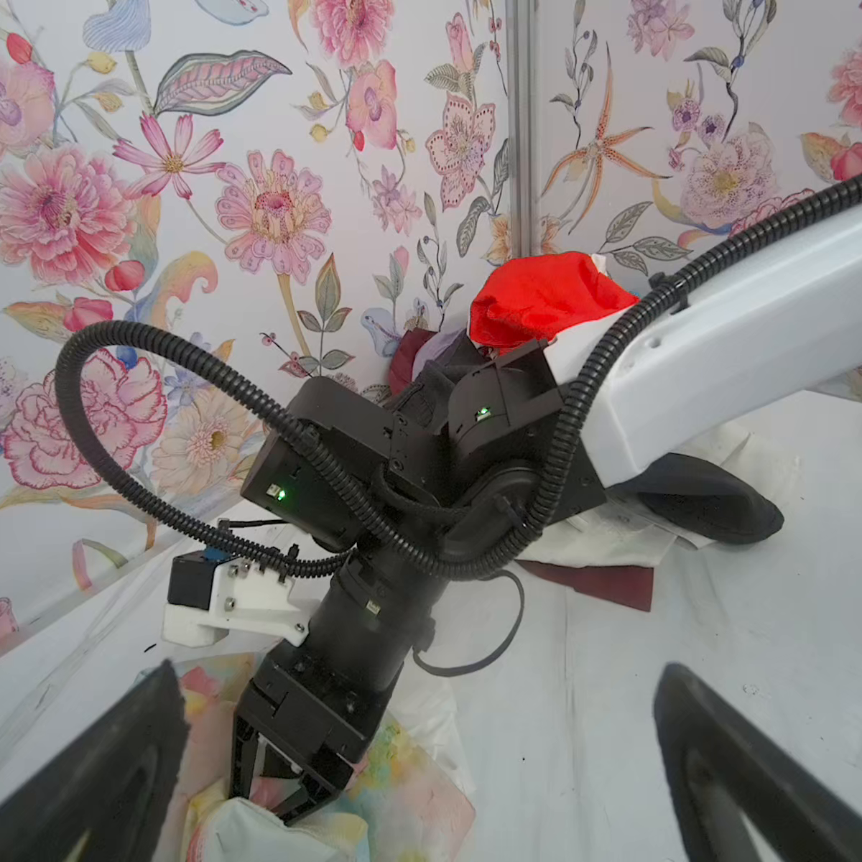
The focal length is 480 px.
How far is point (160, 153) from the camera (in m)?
0.492
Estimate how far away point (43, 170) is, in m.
0.433
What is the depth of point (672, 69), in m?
0.666
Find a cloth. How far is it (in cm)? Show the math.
Position in the image: (553, 292)
Edge pixels: (470, 324), (600, 271)
Apparent size = sqrt((600 - 470)^2 + (324 - 271)^2) = 140 px
Actual size ≈ 17.9 cm
Depth = focal length * actual size / apparent size = 480 * 17.9 / 140 = 61.4 cm
